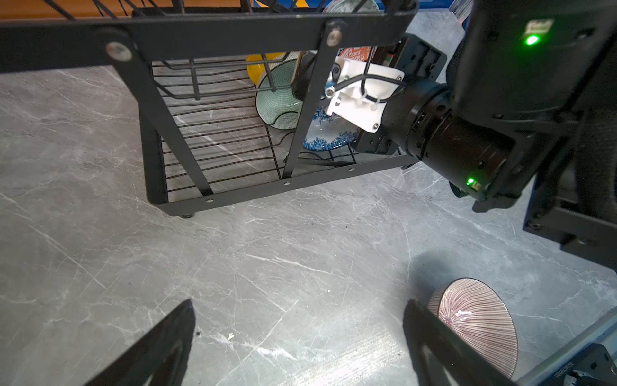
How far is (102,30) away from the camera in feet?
0.264

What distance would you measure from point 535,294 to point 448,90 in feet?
1.402

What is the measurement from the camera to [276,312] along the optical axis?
285 mm

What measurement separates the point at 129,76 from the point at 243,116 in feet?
0.893

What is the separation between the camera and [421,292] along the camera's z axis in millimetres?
332

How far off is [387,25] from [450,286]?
1.048ft

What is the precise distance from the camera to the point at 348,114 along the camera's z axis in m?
0.193

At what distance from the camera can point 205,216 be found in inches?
11.91

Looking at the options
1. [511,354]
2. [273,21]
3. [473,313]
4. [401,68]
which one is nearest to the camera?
[273,21]

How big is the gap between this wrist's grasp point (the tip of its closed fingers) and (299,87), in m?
0.146

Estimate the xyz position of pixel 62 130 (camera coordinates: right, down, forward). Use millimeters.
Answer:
(-332, -76, 301)

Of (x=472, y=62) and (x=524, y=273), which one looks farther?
(x=524, y=273)

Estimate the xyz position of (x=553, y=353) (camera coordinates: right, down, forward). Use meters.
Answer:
(0.403, 0.245, 0.346)

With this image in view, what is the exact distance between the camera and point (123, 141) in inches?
12.29

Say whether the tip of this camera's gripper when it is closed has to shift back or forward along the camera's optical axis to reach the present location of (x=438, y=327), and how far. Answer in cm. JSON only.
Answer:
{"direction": "back", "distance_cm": 1.8}

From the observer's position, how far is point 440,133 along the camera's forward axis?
16.4 centimetres

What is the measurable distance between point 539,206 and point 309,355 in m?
0.276

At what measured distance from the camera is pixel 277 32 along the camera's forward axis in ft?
0.339

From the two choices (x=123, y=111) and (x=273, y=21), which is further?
(x=123, y=111)

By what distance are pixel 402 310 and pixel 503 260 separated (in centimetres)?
22.2

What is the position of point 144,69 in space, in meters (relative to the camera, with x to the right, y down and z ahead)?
(-0.070, -0.050, 0.096)

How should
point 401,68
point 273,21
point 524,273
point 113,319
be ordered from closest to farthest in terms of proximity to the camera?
point 273,21 < point 401,68 < point 113,319 < point 524,273

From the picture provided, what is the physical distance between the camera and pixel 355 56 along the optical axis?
0.194 metres

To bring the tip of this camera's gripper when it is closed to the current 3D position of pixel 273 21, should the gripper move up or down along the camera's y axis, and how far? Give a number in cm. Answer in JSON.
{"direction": "up", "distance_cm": 12.2}

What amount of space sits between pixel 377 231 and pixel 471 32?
278 millimetres

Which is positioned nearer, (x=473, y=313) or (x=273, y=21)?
(x=273, y=21)

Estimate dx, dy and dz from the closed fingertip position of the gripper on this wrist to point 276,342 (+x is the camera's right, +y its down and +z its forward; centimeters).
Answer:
(-3.0, 13.3, 18.1)
